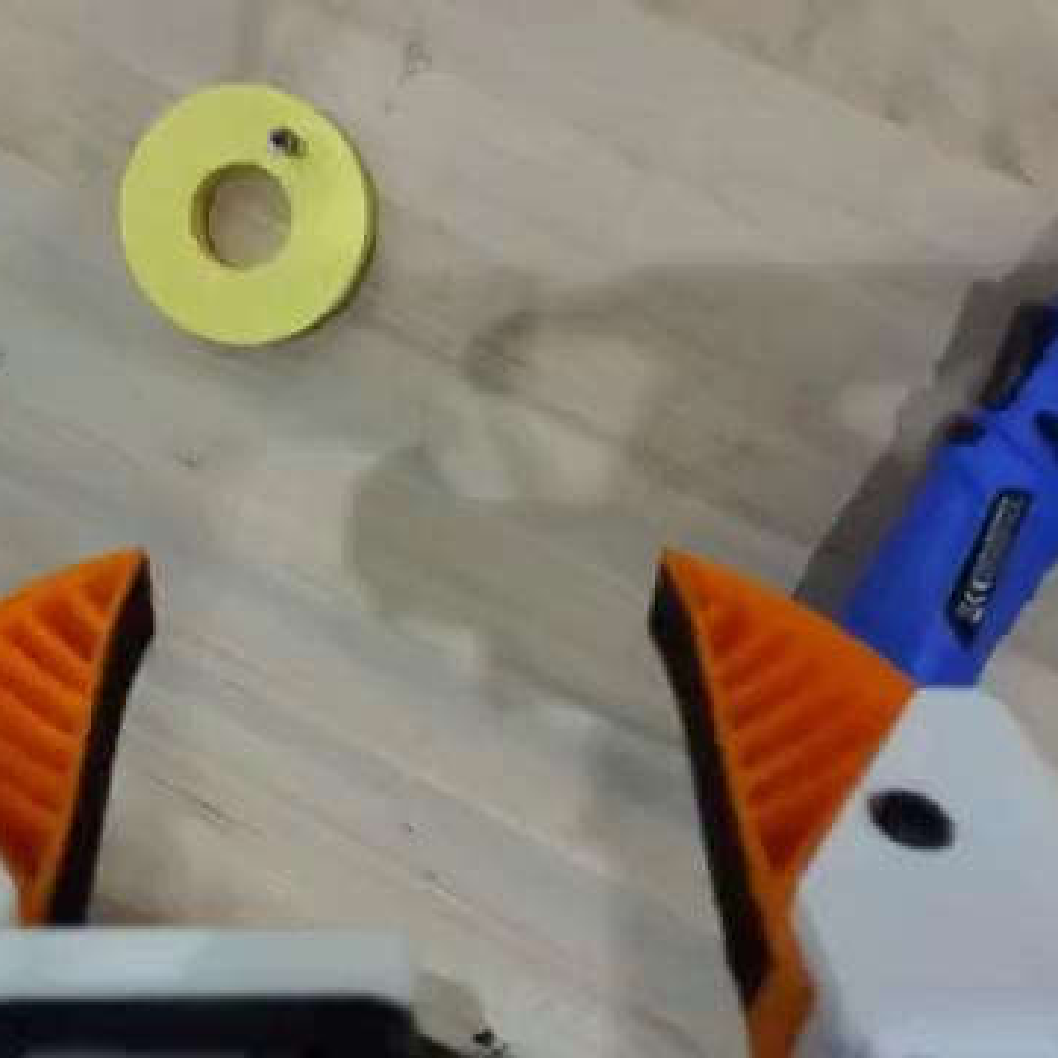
Query: open gripper how much for the yellow disc? In m, please. No need to be exact.
Result: around 0.09 m
Query: distance from camera to the screw? In m, please. No need to be exact.
Result: around 0.36 m
Query: In three-dimensional space, how far apart are the yellow disc located at x=248, y=213 and the screw located at x=280, y=136? In m, please. No need to be exact.
Result: around 0.03 m
Query: How far into the scene is the yellow disc, counting from the camera? In m, please. No need to be exact.
Result: around 0.39 m
